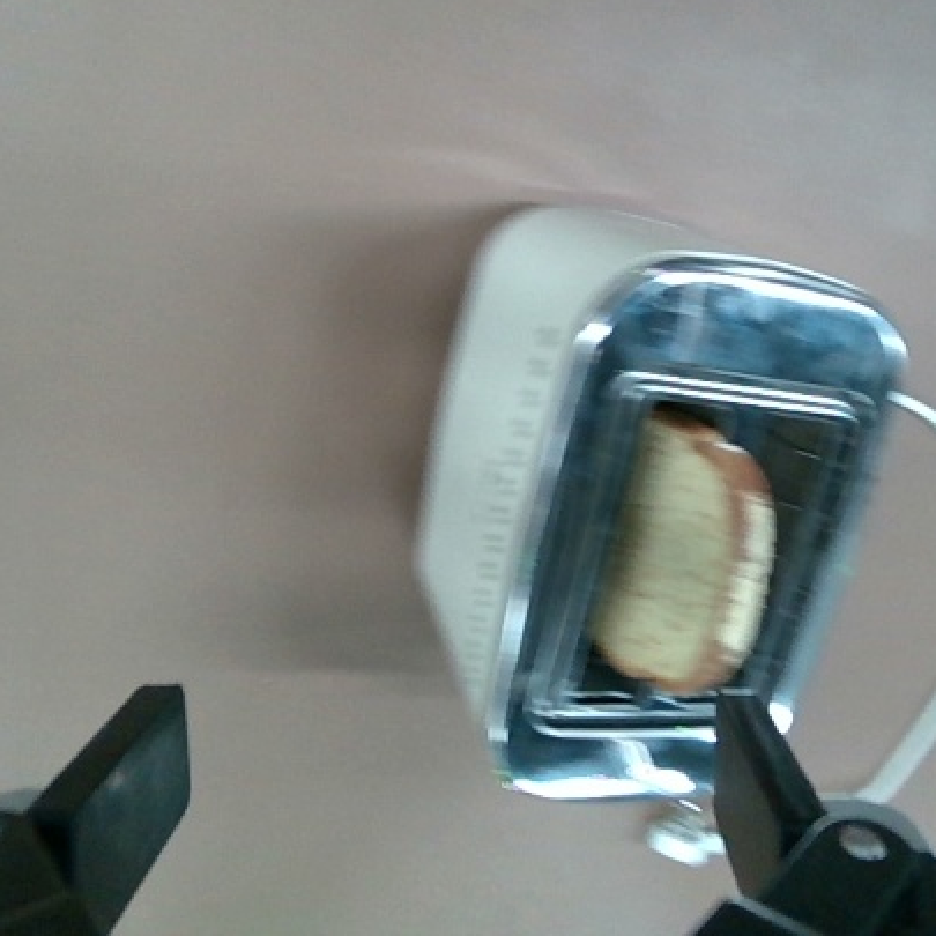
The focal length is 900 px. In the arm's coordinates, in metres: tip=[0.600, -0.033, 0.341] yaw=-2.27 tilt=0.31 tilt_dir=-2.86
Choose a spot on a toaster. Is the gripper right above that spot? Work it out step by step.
Toaster: at (537, 498)
Where the gripper would land: (326, 323)
Offset right in the picture ≈ 0.068 m
Offset up in the picture ≈ -0.040 m
Picture right, in the arm's axes = (cos(yaw), sin(yaw)) = (cos(-2.27), sin(-2.27)) = (-0.644, -0.765)
Picture up, in the arm's axes = (-sin(yaw), cos(yaw)) = (0.765, -0.644)
Move = offset right · picture right + offset up · picture up = 0.068 · (-0.644, -0.765) + (-0.040) · (0.765, -0.644) = (-0.074, -0.026) m
New position = tip + move = (0.600, -0.033) + (-0.074, -0.026) = (0.526, -0.059) m
Length of the move = √((-0.074)² + (-0.026)²) = 0.078 m
Lined up (within 0.02 m)? 0.078 ≥ 0.02, so no
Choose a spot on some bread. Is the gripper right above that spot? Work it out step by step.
Bread: at (692, 558)
Where the gripper would land: (326, 323)
Offset right in the picture ≈ 0.122 m
Offset up in the picture ≈ -0.061 m
Picture right, in the arm's axes = (cos(yaw), sin(yaw)) = (cos(-2.27), sin(-2.27)) = (-0.644, -0.765)
Picture up, in the arm's axes = (-sin(yaw), cos(yaw)) = (0.765, -0.644)
Move = offset right · picture right + offset up · picture up = 0.122 · (-0.644, -0.765) + (-0.061) · (0.765, -0.644) = (-0.125, -0.054) m
New position = tip + move = (0.600, -0.033) + (-0.125, -0.054) = (0.475, -0.087) m
Length of the move = √((-0.125)² + (-0.054)²) = 0.136 m
Lined up (within 0.02 m)? 0.136 ≥ 0.02, so no
